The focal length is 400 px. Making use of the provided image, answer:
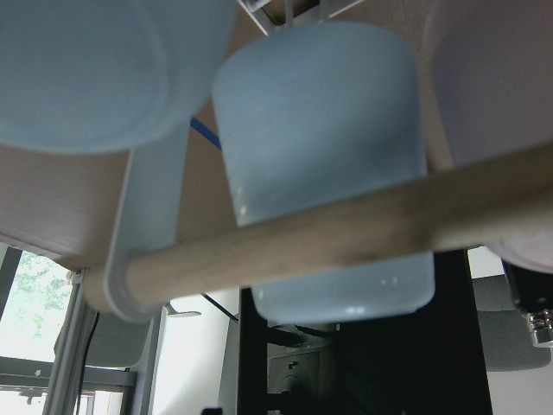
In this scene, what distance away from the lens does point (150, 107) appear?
5.9 cm

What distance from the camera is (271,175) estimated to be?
122 millimetres

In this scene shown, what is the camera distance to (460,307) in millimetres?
394

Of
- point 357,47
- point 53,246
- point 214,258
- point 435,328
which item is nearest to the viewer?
point 214,258

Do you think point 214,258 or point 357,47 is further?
point 357,47

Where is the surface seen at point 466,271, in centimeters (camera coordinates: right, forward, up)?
(19.2, 40.8, -6.6)

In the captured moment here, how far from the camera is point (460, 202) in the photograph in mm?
62

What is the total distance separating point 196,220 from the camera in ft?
1.53

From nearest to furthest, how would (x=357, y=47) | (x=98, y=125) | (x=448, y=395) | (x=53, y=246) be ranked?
(x=98, y=125) → (x=357, y=47) → (x=448, y=395) → (x=53, y=246)

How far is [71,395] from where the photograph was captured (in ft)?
1.78

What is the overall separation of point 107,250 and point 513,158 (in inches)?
22.31

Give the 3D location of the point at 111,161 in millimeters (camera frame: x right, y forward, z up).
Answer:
(-149, 359, 40)

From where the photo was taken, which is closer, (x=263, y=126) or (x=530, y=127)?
(x=530, y=127)

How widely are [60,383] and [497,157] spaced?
628mm

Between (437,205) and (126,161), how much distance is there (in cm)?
33.8

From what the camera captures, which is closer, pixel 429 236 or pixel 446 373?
pixel 429 236

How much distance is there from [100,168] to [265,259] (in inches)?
13.17

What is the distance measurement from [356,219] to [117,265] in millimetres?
62

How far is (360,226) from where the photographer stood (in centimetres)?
7.0

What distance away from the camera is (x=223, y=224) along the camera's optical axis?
0.47 m

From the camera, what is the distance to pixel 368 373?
44.6cm

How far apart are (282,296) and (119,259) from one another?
0.160 ft

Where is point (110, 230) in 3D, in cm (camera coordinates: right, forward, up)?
(-20.7, 49.4, -3.0)
